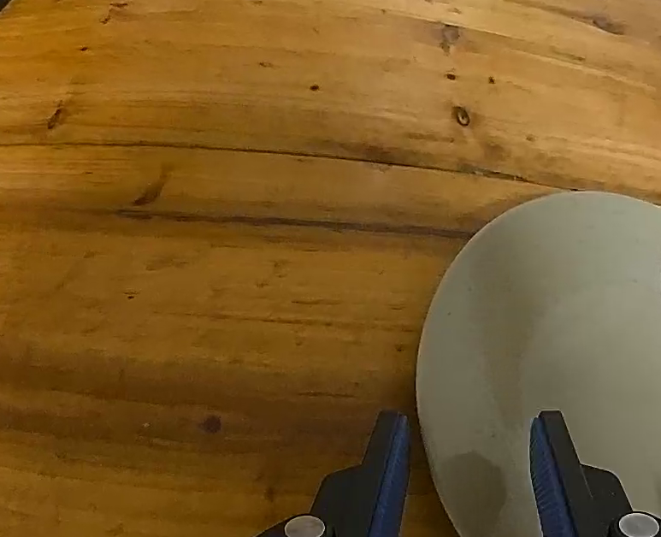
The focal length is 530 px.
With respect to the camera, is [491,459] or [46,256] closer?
[491,459]

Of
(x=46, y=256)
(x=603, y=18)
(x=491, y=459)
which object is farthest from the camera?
(x=603, y=18)

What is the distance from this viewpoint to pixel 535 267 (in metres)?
0.155

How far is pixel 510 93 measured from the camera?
0.222 meters

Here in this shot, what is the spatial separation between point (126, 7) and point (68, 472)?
9.01 inches

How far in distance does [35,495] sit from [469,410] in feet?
0.423

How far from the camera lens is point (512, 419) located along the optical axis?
0.131 metres

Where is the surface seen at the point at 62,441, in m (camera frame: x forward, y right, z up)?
(0.136, -0.082, -0.048)

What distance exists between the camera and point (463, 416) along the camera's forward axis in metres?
0.127

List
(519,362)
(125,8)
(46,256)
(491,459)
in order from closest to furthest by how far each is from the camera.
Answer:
(491,459) < (519,362) < (46,256) < (125,8)

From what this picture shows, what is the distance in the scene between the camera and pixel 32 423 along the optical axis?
0.451ft

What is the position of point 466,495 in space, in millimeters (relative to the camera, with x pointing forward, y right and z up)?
(115, 31, -55)

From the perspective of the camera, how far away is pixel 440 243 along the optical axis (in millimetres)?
176

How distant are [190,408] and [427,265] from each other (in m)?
0.088

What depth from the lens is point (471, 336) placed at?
139mm

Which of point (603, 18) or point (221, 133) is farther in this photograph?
point (603, 18)

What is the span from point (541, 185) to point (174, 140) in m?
0.145

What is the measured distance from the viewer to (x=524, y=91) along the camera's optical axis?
0.224 meters

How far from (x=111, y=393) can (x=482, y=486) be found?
4.23 inches

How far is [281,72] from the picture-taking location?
0.716 feet

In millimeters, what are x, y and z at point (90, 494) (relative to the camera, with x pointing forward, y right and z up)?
(129, -72, -61)

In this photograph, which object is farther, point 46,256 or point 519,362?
point 46,256
